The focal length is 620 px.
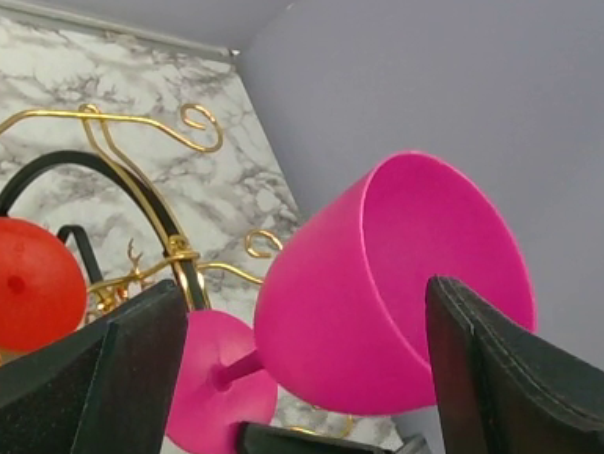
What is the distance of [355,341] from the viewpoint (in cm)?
18.5

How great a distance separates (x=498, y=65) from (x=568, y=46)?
100mm

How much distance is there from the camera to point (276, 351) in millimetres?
217

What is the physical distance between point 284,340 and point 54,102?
65.6 centimetres

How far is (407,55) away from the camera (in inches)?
37.63

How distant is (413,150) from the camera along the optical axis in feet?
3.150

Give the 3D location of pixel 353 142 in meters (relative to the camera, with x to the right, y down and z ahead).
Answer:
(0.087, -0.141, 1.022)

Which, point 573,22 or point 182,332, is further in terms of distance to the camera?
point 573,22

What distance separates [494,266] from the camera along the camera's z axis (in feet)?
0.750

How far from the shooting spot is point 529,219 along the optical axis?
0.859 meters

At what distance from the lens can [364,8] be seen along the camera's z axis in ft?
3.267

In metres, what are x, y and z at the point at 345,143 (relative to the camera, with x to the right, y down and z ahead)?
(0.075, -0.140, 1.031)

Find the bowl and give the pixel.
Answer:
(375,285)

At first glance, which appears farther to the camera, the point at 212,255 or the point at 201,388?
the point at 212,255

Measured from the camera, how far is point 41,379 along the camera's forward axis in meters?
0.087

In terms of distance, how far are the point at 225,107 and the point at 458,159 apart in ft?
1.284

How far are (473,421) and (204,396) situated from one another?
0.219 m

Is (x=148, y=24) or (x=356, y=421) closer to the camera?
(x=356, y=421)
